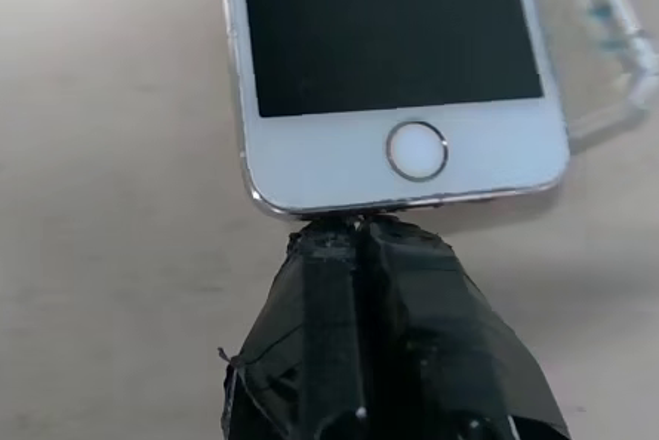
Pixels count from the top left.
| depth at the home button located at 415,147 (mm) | 101 |
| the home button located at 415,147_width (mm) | 11 |
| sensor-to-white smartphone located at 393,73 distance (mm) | 102 |
